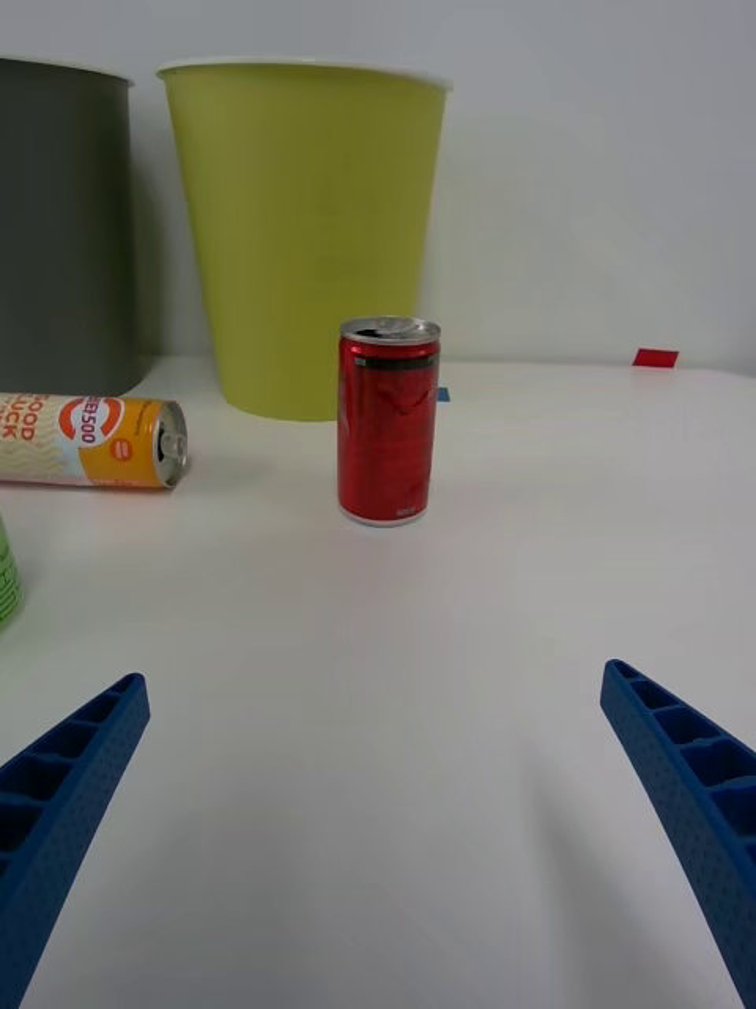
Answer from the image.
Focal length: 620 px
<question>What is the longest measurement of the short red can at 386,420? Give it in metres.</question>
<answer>About 0.111m</answer>
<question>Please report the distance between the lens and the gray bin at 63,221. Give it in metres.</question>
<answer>About 0.432m</answer>
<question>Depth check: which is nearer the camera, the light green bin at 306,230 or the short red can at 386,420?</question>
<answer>The short red can</answer>
